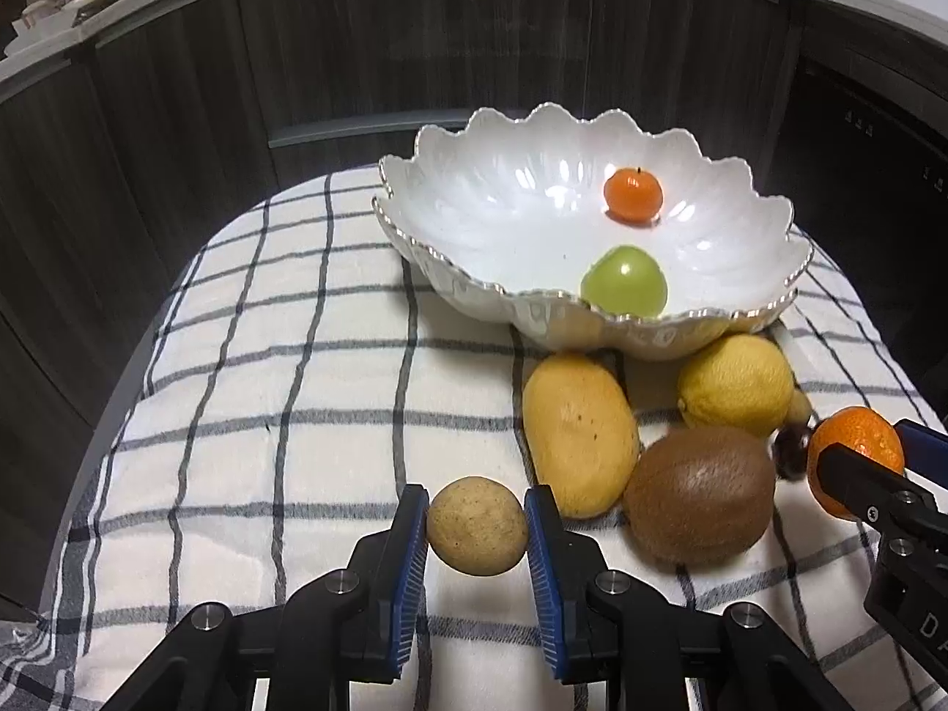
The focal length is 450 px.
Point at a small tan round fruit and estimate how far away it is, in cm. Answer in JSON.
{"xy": [479, 532], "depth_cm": 10.2}
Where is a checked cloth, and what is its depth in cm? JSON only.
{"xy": [308, 380], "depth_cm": 24.1}
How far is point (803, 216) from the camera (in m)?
0.628
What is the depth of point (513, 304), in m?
0.194
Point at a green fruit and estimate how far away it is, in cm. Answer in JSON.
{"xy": [626, 281], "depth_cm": 22.2}
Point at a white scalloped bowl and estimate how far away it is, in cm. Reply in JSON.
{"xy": [495, 208], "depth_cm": 33.6}
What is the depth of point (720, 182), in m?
0.300
